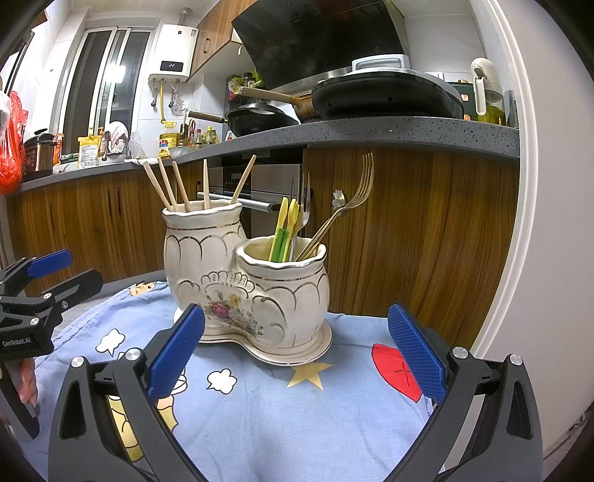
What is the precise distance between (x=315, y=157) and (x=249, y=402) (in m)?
0.450

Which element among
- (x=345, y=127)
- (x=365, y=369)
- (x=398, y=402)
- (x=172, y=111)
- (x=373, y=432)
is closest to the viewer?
(x=373, y=432)

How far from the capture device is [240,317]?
0.640 feet

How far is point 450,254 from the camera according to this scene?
0.976 ft

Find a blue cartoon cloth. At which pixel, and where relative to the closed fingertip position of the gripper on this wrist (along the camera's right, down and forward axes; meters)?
[289, 408], offset (-0.005, 0.106, 0.031)

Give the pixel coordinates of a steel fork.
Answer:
[304, 207]

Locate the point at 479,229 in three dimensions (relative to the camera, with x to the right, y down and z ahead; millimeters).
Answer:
(274, -20, 256)

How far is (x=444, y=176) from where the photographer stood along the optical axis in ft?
0.926

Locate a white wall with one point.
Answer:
[549,223]

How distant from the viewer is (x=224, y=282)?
0.631ft

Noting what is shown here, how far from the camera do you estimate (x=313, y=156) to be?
1.530 ft

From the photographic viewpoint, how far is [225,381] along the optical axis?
18.4 centimetres

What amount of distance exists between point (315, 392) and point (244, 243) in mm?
155

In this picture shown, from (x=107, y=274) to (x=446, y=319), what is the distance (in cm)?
156.0

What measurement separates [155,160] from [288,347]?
1.328 meters

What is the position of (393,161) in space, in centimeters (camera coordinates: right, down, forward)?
(16.6, -13.9, 34.1)

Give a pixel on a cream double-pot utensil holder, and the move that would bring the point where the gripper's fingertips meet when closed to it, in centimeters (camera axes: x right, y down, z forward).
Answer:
[245,281], offset (-4.2, -0.5, 5.6)

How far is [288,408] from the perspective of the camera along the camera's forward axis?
0.161 m

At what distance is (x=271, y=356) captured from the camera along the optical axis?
7.67 inches

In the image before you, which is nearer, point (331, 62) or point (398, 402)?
point (398, 402)

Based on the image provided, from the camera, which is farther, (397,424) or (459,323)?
(459,323)
